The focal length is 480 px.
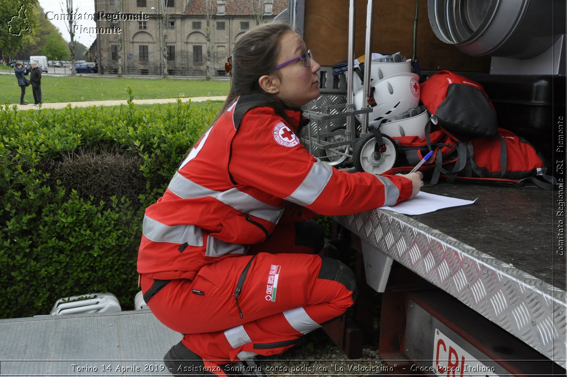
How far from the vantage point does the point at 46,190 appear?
10.2ft

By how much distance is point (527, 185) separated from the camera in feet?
8.18

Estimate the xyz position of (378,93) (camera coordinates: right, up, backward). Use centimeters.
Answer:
(54, 54, -276)

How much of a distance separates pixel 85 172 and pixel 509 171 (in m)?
2.61

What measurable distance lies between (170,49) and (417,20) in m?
56.5

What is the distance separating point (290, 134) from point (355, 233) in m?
0.60

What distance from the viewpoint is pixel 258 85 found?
2.20m

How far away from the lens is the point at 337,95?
3139mm

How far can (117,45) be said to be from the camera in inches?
2063

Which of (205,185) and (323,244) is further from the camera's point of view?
(323,244)

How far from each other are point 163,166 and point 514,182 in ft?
7.31

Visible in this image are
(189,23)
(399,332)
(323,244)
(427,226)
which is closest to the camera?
(427,226)

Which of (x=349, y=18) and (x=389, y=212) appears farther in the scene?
(x=349, y=18)

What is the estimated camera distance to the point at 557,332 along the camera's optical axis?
1.21 m

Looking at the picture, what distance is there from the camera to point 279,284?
2.01 m

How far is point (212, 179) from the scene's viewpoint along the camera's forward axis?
206cm

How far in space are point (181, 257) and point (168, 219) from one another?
18 centimetres

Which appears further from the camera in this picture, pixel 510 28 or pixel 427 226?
pixel 510 28

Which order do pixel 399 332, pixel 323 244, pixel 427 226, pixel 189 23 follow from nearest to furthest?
pixel 427 226 < pixel 399 332 < pixel 323 244 < pixel 189 23

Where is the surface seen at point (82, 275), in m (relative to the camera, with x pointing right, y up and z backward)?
(-1.37, -0.59, -3.29)

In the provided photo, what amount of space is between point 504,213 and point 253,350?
123 cm

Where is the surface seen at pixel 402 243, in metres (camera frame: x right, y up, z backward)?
(0.47, -0.21, -1.89)

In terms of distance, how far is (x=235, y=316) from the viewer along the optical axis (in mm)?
2041
